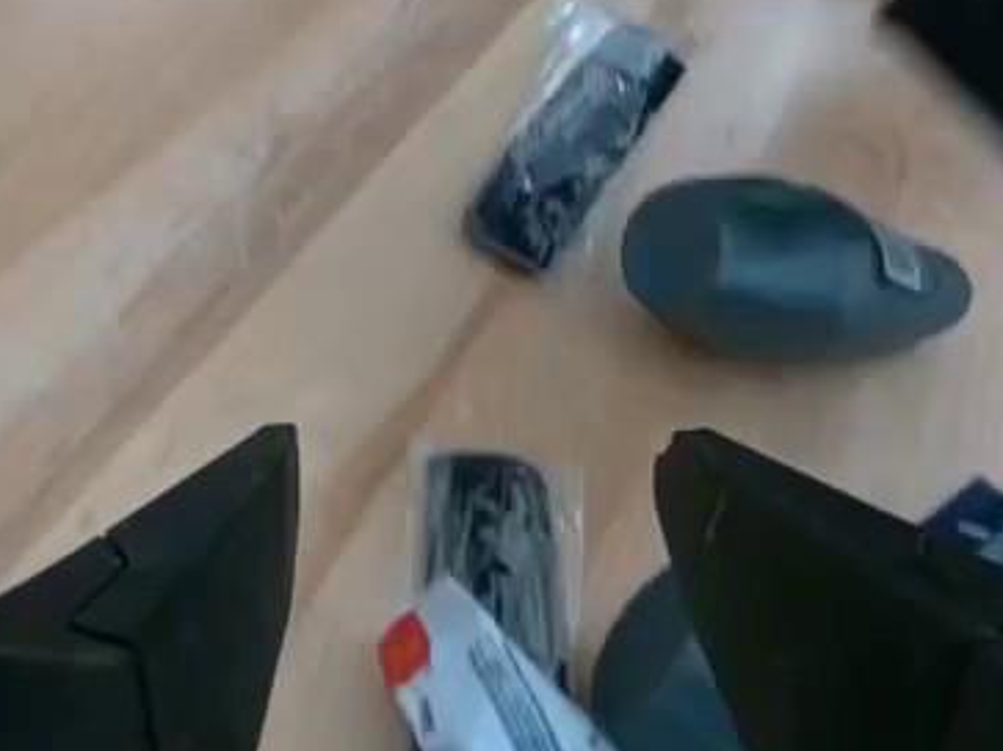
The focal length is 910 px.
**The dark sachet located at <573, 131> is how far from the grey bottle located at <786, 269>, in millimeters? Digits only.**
85

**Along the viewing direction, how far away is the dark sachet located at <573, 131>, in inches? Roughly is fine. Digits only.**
11

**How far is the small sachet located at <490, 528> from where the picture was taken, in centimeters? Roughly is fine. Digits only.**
18

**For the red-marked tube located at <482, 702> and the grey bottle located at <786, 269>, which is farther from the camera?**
grey bottle

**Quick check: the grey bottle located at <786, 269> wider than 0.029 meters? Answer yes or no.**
yes

